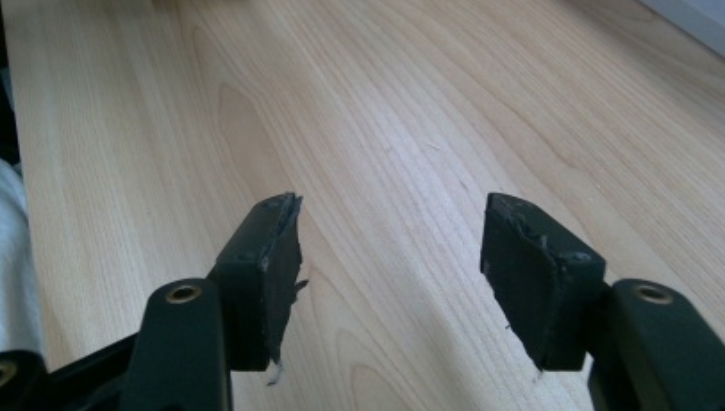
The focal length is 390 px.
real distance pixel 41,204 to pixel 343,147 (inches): 6.8
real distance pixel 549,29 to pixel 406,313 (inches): 6.9
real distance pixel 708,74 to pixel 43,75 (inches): 15.3
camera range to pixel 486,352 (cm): 15.4
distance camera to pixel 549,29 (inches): 8.4
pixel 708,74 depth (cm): 19.0
